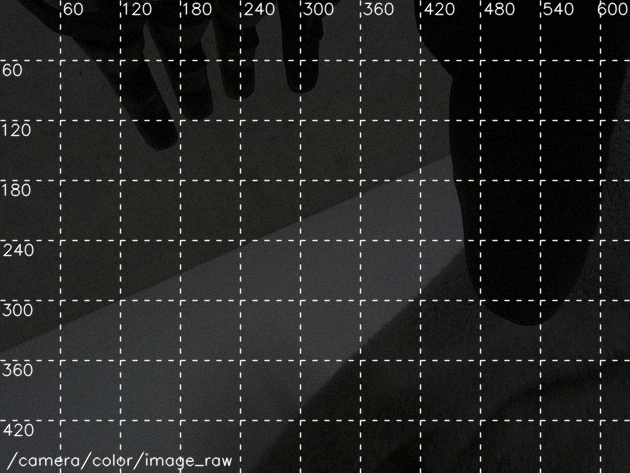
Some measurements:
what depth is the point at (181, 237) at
620 millimeters
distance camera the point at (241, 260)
604 millimeters
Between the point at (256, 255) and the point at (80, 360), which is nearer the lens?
the point at (80, 360)
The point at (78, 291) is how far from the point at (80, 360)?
151 millimeters
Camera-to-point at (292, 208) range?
694 millimeters
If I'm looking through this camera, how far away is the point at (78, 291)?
571 millimeters
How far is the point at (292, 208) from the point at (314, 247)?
149 millimeters
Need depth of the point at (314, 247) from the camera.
568 millimeters
